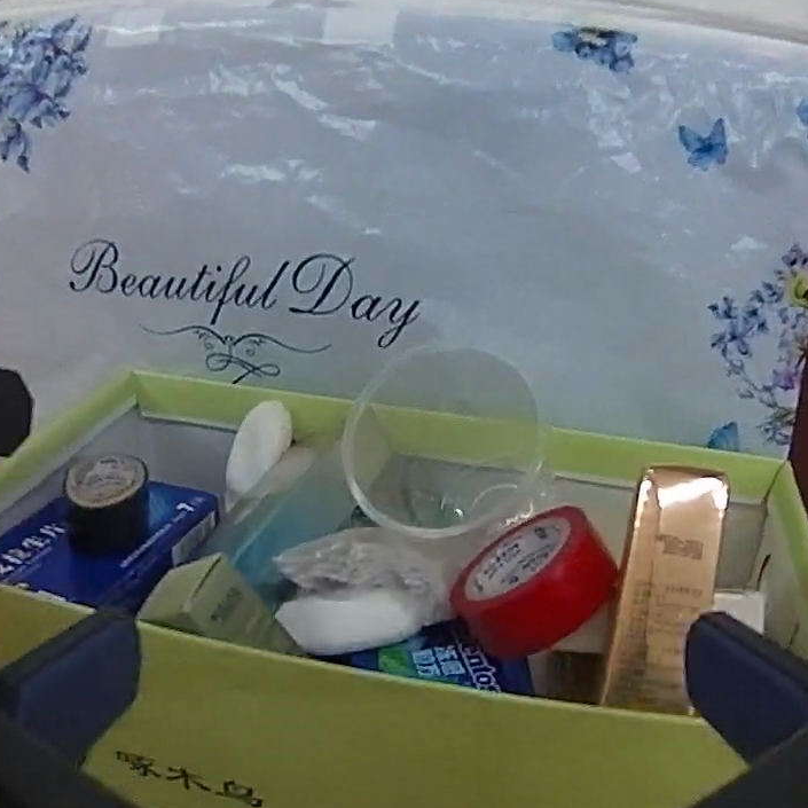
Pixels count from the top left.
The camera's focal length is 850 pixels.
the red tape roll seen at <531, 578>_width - 4cm
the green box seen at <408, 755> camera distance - 20cm
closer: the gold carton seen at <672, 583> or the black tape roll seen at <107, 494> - The gold carton
